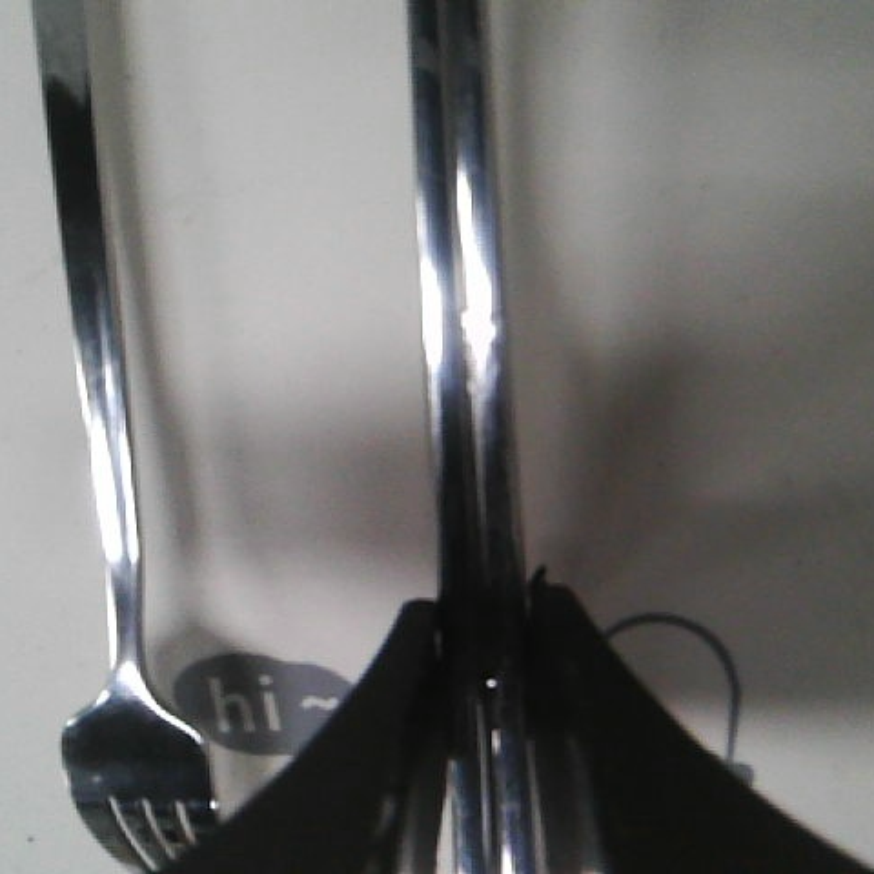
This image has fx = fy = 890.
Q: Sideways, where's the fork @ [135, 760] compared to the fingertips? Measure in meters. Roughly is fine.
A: left by 0.05 m
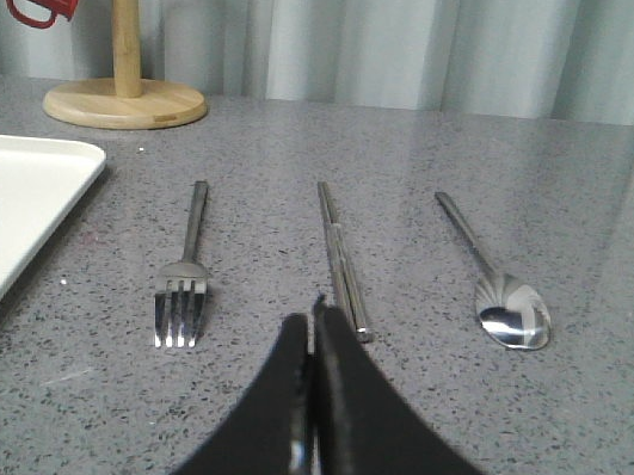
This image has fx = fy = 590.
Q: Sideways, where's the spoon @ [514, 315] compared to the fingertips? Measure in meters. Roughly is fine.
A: right by 0.10 m
